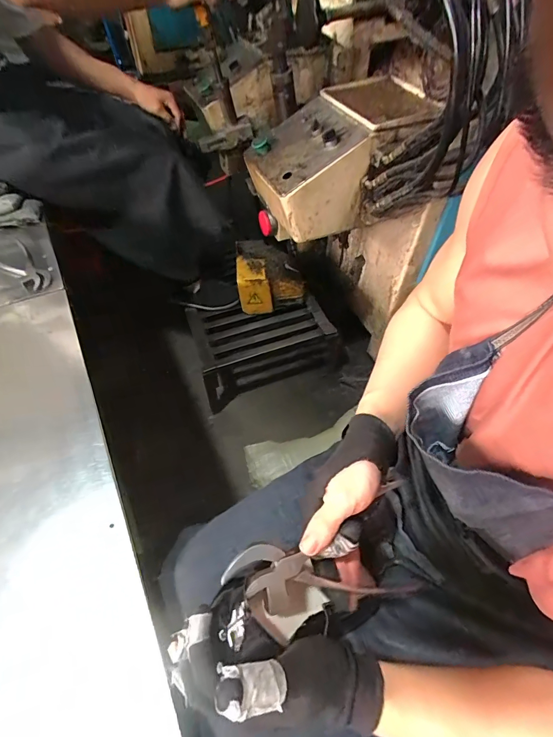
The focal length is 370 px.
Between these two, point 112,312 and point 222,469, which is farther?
point 222,469

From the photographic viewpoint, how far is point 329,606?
1.167ft

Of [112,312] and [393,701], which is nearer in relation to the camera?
[393,701]

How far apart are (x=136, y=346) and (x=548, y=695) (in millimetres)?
1227

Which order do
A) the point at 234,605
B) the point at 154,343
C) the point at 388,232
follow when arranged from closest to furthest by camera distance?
the point at 234,605 < the point at 388,232 < the point at 154,343

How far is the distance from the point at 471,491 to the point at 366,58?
1.20 m

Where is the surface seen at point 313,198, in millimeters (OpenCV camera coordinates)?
(81, -369, 796)

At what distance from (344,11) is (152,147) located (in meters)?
0.60

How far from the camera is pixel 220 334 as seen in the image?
4.017 ft

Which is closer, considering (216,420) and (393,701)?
(393,701)

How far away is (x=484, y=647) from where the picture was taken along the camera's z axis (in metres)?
0.39

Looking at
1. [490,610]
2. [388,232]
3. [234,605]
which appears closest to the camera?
[234,605]

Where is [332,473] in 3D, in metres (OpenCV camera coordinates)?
(0.051, 0.096, 0.335)

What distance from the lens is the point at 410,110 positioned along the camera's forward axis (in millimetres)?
789

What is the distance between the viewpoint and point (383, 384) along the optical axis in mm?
406

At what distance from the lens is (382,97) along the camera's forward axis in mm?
850

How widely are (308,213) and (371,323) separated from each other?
63.6 centimetres

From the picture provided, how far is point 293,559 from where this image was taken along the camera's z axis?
307 millimetres

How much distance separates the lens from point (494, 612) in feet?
1.33

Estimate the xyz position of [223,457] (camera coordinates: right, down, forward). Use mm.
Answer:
(-191, 321, 1328)

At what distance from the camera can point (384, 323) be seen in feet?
4.26

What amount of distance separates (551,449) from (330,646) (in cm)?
22.4

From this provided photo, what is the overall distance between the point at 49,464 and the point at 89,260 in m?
0.76
